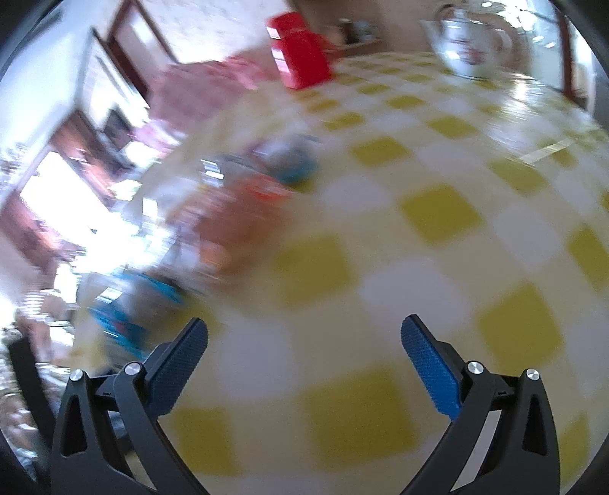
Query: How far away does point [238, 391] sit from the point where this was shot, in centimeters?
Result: 13.3 centimeters
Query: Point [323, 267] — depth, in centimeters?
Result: 17.0 centimeters
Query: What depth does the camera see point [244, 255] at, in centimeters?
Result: 20.4 centimeters
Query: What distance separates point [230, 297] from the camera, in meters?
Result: 0.184 meters
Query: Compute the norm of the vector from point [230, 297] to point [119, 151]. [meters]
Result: 4.624 meters
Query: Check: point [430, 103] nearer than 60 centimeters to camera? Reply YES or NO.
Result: YES
